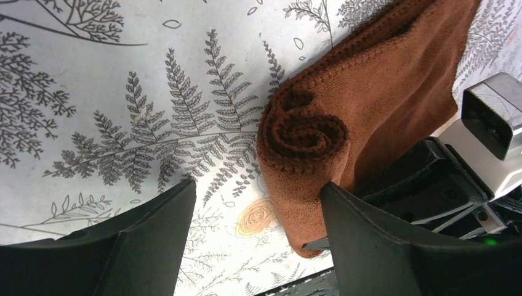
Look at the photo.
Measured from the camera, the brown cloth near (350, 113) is 18 cm away.
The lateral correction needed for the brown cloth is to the right.
